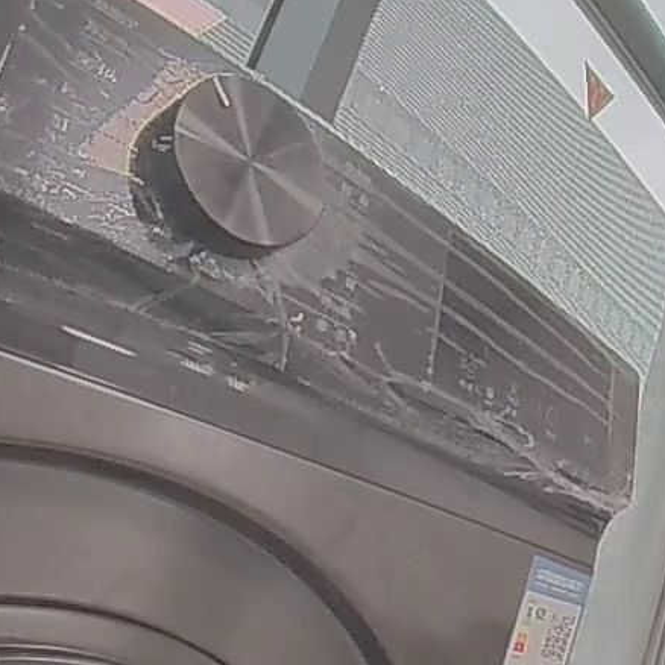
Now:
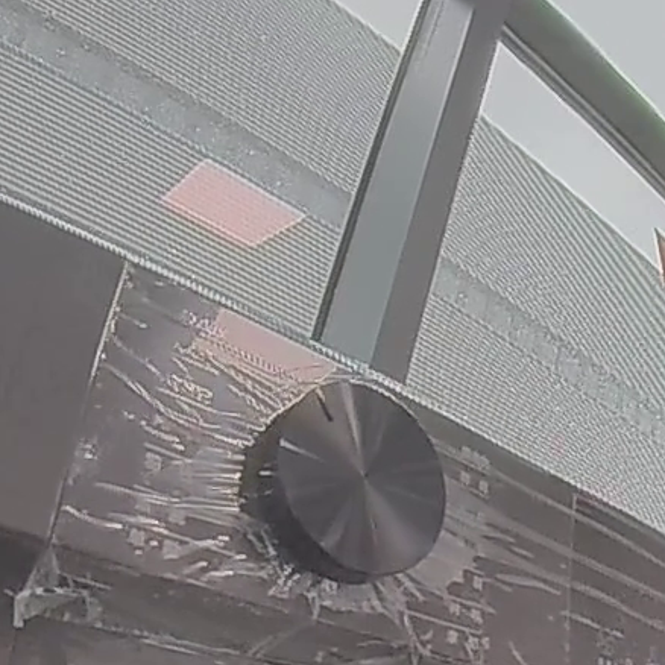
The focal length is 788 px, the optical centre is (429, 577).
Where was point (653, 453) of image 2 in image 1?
[557, 283]
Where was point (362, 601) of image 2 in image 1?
[240, 276]
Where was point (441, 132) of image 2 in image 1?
out of view
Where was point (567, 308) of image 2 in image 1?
[485, 127]
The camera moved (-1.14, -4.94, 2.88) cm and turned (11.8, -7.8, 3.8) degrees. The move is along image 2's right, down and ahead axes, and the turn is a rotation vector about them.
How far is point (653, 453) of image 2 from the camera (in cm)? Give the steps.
In image 1: (557, 283)
Lens distortion: too large to triangulate
Depth by eye ≈ 163.9 cm
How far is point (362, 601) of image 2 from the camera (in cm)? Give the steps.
In image 1: (240, 276)
Lens distortion: too large to triangulate
Depth by eye ≈ 23.6 cm
